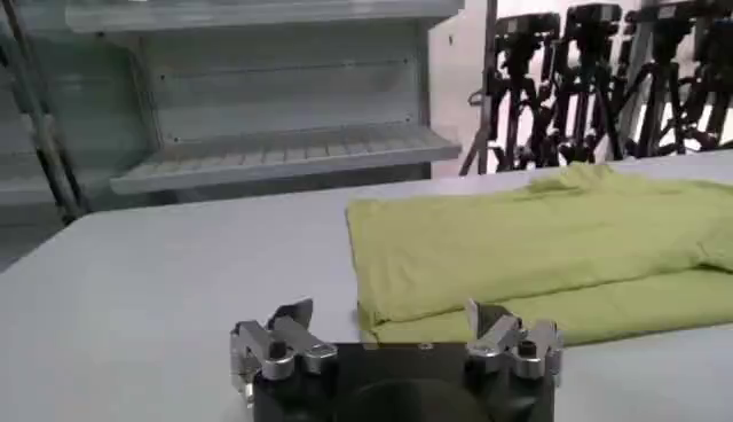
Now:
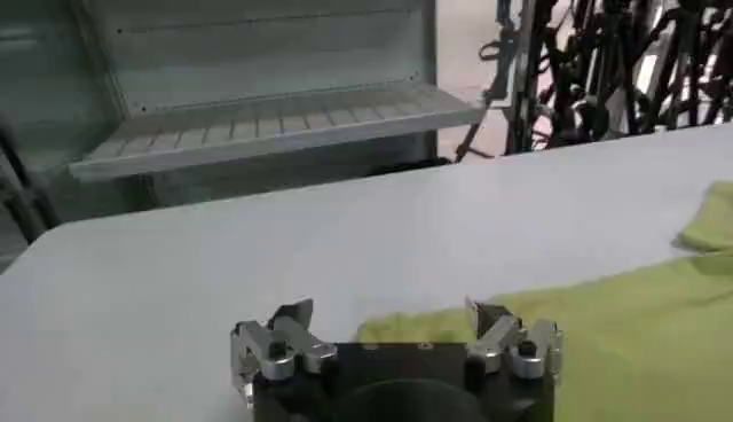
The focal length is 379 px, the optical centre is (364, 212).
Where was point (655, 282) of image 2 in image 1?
[490, 256]
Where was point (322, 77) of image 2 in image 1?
[328, 117]
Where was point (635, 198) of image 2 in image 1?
[518, 208]
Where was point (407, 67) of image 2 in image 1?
[403, 110]
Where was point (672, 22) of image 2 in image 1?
[649, 75]
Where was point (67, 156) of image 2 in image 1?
[109, 173]
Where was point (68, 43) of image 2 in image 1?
[122, 86]
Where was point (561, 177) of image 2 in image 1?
[472, 192]
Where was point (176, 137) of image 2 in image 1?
[199, 161]
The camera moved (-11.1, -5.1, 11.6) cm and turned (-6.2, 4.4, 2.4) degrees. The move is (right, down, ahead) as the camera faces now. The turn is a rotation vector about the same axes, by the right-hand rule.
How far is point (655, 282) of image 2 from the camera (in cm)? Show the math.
Match in image 1: (490, 256)
Lens distortion: small
Without the rotation = (490, 256) rotated by (6.2, -4.4, -2.4) degrees = (459, 210)
Shift in x = 459 - 655 = -196 px
Pixels from centre = 459 - 364 = 95 px
Depth = (focal length × move right - pixels from centre × move ahead) / shift = (379 × (-11.1) - 95 × 11.6) / (-196) = (-4206.9 - 1102) / (-196) = -5308.9 / (-196) = 27.1 cm
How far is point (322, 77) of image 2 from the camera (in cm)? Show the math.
Match in image 1: (328, 117)
Lens distortion: small
Without the rotation = (328, 117) rotated by (6.2, -4.4, -2.4) degrees = (292, 73)
Shift in x = 292 - 322 = -30 px
Pixels from centre = 292 - 364 = -72 px
Depth = (focal length × move right - pixels from centre × move ahead) / shift = (379 × (-11.1) - (-72) × 11.6) / (-30) = (-4206.9 - (-835.2)) / (-30) = -3371.7 / (-30) = 112.4 cm
